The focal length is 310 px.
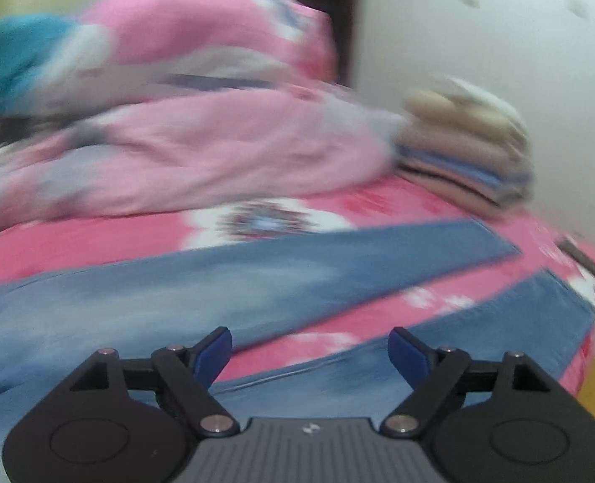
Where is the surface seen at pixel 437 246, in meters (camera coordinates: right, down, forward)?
(0.203, 0.006, 0.427)

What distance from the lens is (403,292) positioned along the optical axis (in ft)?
1.109

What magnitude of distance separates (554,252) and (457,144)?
29.1 cm

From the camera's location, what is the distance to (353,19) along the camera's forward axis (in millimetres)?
1770

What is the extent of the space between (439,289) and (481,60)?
4.782 feet

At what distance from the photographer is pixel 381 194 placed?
60.9 centimetres

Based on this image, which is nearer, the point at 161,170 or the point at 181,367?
the point at 181,367

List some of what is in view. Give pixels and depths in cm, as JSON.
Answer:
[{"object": "jeans", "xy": [223, 279], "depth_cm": 34.2}, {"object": "heaped quilt", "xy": [207, 161], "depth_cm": 53.2}, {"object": "bed", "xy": [76, 245], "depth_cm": 38.2}]

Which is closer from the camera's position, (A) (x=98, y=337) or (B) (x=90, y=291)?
(A) (x=98, y=337)

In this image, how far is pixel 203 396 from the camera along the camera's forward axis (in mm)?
69

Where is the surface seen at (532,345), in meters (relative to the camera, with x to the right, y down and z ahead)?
(0.260, 0.112, 0.261)

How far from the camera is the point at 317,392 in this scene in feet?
0.712

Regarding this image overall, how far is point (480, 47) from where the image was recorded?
1.137m

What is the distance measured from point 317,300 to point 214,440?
27.0cm

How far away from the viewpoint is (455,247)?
431 mm

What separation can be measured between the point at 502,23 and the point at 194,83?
1.452 metres

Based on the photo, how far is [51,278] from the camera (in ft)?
0.996

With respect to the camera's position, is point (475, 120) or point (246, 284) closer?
point (246, 284)
